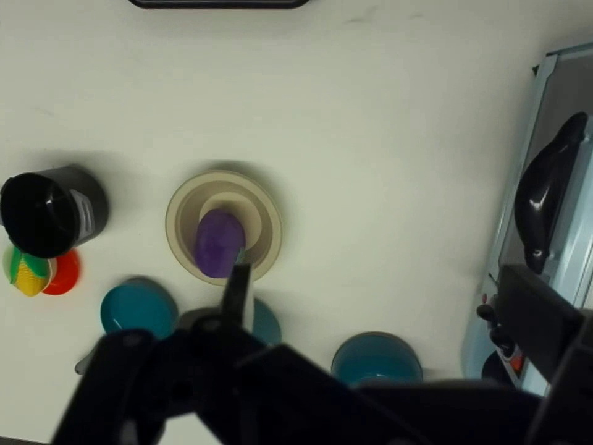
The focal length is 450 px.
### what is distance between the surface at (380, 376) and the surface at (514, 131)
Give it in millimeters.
Best guess: 339 mm.

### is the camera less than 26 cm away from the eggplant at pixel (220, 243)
no

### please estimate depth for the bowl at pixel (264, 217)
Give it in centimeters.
Somewhere near 59.4 cm.

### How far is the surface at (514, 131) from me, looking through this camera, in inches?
21.3 in from the camera.

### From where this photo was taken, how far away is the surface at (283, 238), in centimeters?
61.5 cm or so.

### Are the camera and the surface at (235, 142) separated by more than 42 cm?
yes

